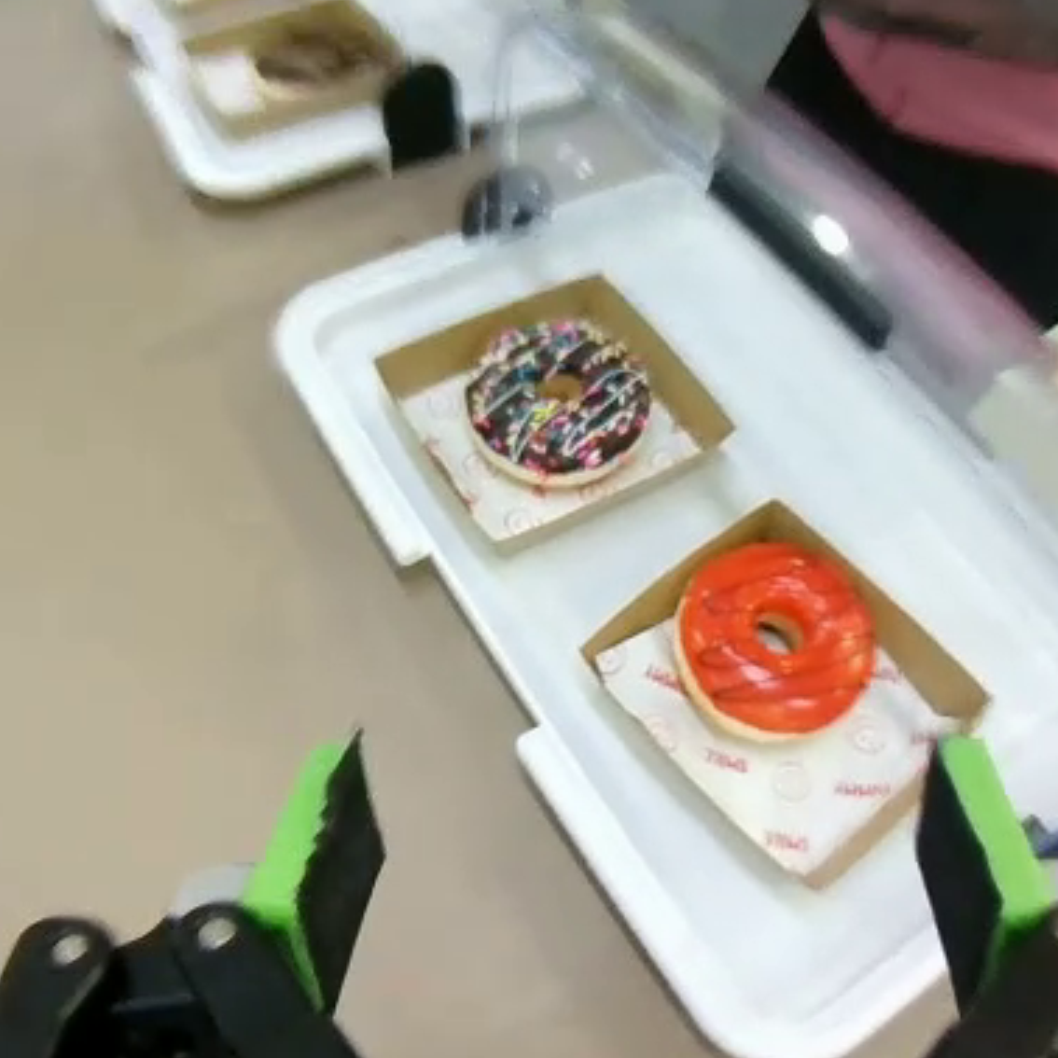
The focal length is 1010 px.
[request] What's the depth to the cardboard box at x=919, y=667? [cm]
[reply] The camera is 45.8 cm from the cardboard box at x=919, y=667.
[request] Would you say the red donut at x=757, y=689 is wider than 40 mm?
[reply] yes
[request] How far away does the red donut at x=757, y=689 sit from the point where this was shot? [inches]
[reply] Roughly 16.6 in.
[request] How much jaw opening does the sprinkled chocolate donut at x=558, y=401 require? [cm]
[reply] Probably around 9.0 cm.
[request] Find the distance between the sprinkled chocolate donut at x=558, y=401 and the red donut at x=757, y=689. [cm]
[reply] About 17.4 cm apart.
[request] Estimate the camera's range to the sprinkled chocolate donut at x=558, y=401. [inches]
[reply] About 19.7 in.
